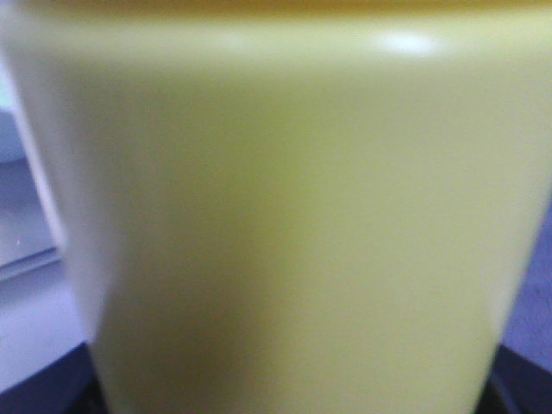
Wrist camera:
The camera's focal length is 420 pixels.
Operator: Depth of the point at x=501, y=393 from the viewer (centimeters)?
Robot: around 6.1 cm
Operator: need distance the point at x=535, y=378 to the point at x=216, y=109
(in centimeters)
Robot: around 6.2 cm
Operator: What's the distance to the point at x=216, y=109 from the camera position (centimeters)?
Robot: around 4.4 cm
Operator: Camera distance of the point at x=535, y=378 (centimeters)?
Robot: around 6.5 cm
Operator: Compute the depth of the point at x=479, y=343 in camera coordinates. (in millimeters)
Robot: around 64 mm
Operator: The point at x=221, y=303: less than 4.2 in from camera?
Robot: yes
